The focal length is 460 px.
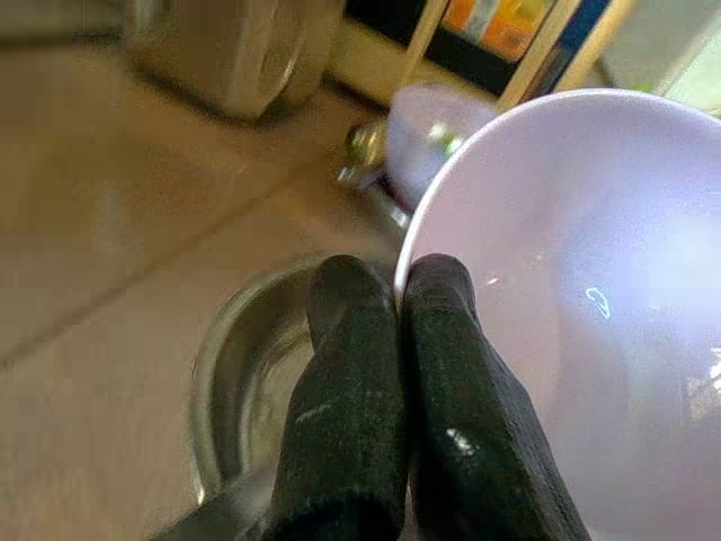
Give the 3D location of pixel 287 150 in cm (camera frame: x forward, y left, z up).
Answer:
(30.6, 5.1, 7.9)

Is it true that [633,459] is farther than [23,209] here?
No

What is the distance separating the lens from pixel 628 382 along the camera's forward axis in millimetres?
149

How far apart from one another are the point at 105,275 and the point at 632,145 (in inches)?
7.61

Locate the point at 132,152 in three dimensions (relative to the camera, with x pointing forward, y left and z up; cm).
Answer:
(24.7, 12.6, 6.3)

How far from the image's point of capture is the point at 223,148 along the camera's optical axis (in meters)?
0.281

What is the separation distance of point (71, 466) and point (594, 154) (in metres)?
0.176

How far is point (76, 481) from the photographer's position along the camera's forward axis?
129 millimetres

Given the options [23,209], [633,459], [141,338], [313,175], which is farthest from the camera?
[313,175]

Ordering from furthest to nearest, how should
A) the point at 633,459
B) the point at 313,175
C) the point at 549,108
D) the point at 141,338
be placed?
the point at 313,175 > the point at 141,338 > the point at 633,459 > the point at 549,108

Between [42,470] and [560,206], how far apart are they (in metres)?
0.171

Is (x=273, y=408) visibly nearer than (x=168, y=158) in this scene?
Yes

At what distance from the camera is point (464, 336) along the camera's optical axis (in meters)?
0.067

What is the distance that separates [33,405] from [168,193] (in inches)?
4.85

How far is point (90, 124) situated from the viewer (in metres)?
0.251

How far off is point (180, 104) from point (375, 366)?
0.292m

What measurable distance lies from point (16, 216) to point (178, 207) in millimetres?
66

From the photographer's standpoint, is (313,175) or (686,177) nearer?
(686,177)

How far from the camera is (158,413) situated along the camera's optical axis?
5.92 inches

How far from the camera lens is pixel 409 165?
0.248 m

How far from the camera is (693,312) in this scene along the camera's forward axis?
145mm

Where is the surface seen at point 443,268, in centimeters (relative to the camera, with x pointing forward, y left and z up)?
(9.1, -1.6, 0.0)

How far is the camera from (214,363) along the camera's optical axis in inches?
5.78
